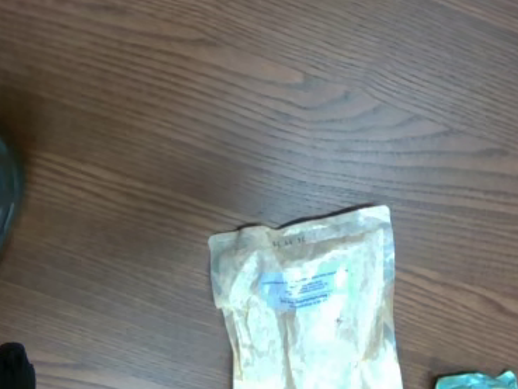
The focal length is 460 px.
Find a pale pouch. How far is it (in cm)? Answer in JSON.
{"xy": [303, 275], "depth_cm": 35.8}
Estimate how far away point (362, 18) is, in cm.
36.4
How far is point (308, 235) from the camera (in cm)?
38.2
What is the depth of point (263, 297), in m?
0.36
